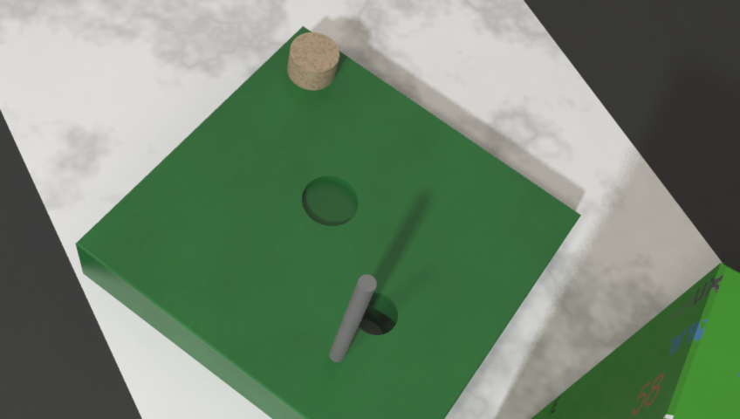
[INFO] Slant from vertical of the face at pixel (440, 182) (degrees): 90
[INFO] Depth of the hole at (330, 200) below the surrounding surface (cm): 0.4
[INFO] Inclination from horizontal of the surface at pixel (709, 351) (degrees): 0
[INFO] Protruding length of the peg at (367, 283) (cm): 5.3
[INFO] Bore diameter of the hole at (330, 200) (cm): 1.9
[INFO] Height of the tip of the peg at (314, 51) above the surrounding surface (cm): 1.1
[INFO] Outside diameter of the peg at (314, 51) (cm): 1.7
